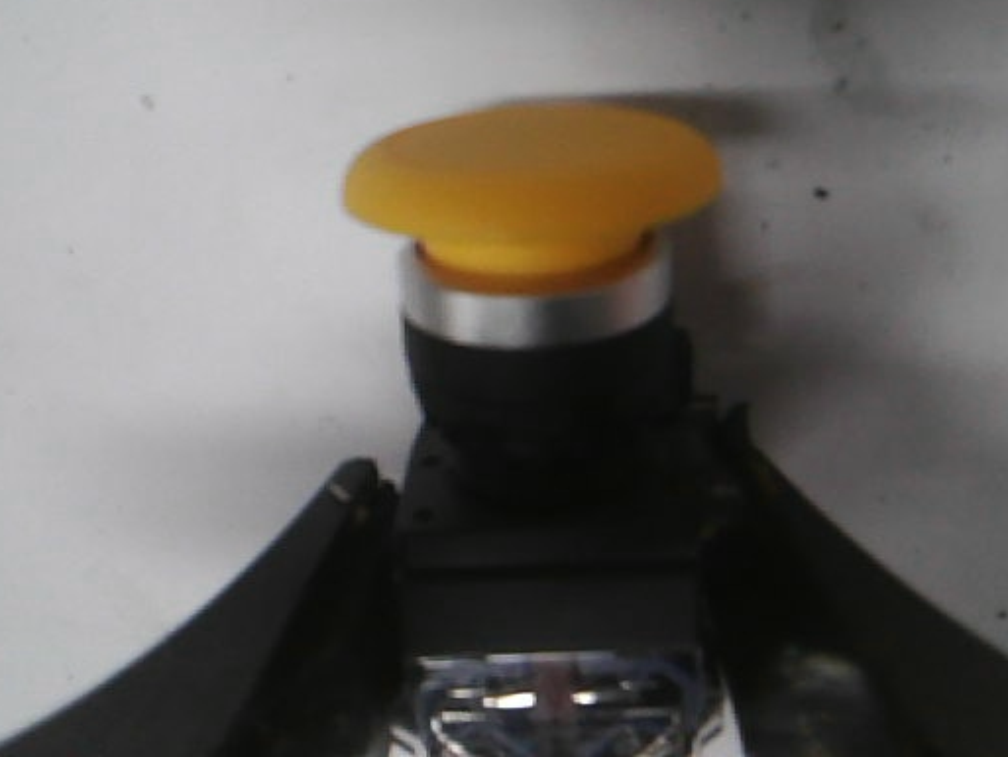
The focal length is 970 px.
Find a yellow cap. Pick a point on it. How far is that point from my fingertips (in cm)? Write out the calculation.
Where the fingertips would meet: pixel (557, 527), depth ≈ 11.7 cm
Yellow cap: pixel (519, 191), depth ≈ 9.0 cm
Forward = object depth - fingertip depth = 9.0 - 11.7 = -2.7 cm
Right of the fingertips ≈ -0.4 cm
Down from the fingertips ≈ -3.9 cm
Total distance = sqrt(forward^2 + right^2 + down^2) = sqrt((-2.7)^2 + (-0.4)^2 + (-3.9)^2) = 4.8 cm
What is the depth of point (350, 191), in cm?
9.9
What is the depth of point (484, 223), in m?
0.090
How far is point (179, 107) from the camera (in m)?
0.133
